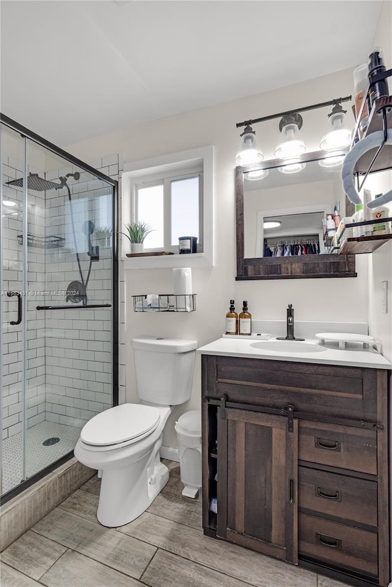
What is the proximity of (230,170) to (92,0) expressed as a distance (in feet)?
3.50

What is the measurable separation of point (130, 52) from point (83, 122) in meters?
0.80

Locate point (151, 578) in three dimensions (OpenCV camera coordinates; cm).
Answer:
(-19, 121, 123)

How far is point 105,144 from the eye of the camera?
2.37m

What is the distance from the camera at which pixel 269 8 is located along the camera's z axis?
1337 mm

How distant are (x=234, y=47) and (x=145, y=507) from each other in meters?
2.56

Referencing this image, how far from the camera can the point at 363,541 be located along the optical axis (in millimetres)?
1146

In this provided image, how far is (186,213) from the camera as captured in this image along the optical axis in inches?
83.9

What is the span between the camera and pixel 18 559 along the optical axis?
133 centimetres

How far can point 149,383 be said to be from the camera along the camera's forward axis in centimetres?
191

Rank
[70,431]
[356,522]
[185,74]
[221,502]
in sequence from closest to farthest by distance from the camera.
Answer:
[356,522] < [221,502] < [185,74] < [70,431]

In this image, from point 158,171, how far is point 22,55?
0.98 m

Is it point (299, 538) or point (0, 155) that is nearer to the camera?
point (299, 538)

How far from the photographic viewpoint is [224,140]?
196 centimetres

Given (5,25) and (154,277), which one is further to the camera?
(154,277)

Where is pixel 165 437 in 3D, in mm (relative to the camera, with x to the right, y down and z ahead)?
(-221, 1052, 2115)

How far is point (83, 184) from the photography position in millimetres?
2150

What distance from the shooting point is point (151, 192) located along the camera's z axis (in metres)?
2.29

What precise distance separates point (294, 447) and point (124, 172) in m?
2.16

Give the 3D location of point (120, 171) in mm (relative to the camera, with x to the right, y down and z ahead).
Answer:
(-601, -971, 2305)

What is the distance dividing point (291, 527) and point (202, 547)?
0.45 meters

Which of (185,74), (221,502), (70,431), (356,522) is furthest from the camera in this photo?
(70,431)

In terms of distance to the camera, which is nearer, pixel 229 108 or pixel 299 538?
pixel 299 538
